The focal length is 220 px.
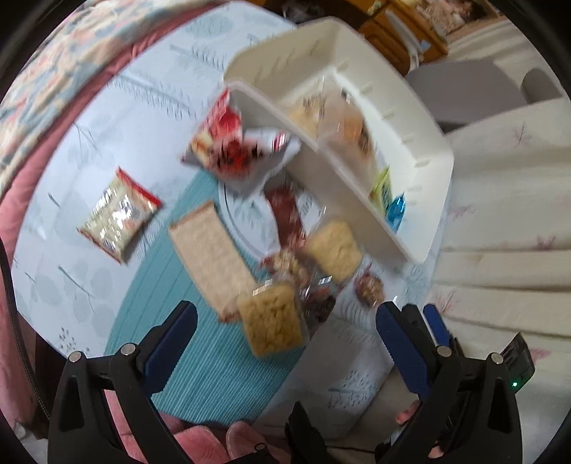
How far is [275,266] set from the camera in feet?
0.725

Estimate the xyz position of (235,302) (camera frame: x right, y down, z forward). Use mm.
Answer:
(-51, 64, 221)

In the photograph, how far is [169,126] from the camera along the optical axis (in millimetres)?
204

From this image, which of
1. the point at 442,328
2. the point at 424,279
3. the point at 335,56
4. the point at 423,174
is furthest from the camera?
the point at 424,279

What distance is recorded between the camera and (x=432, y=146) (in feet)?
0.979

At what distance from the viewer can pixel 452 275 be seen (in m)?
0.328

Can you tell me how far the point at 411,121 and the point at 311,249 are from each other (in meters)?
0.289

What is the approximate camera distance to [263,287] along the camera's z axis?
0.674ft

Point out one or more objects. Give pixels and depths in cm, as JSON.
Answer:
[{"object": "teal mat", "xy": [200, 361], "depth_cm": 21.7}, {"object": "long cracker sleeve", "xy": [211, 257], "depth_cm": 21.3}, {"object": "red-white bag", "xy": [236, 143], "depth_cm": 16.7}, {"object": "silver-red pack", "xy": [120, 218], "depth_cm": 17.7}]

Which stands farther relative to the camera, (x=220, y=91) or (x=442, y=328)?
(x=442, y=328)

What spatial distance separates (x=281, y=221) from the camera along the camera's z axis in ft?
0.782

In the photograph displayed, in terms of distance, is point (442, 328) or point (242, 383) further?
point (242, 383)

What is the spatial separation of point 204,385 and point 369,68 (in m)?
0.512

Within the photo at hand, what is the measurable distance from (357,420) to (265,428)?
20.2cm

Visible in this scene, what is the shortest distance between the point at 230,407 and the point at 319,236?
25.4cm

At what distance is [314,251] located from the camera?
0.791ft

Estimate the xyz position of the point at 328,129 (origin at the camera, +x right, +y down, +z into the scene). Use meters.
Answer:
(0.046, -0.117, 0.204)

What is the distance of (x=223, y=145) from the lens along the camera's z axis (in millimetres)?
168
